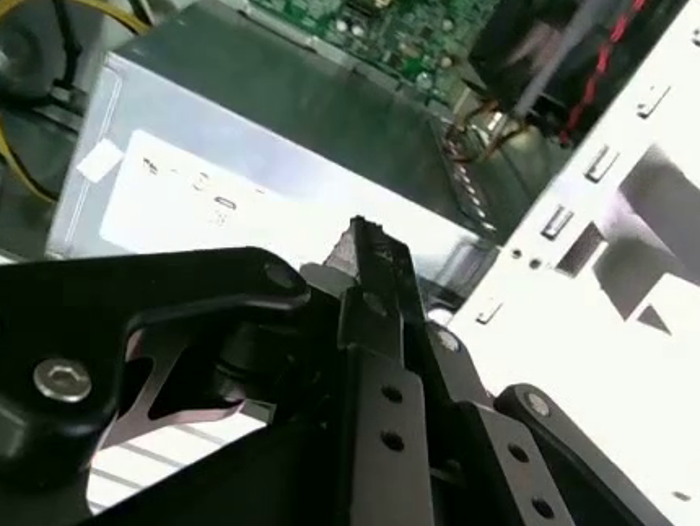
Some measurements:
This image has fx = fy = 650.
Need the camera-distance difference: the spot at pixel (606, 425) minus the spot at pixel (31, 147). Use centimeters.

14.7 cm

Estimate how far from the lens the spot at pixel (606, 406) is. Use centimeters.

46.2 cm

Camera distance of the spot at pixel (109, 220)? Use centimeters.

22.1 cm

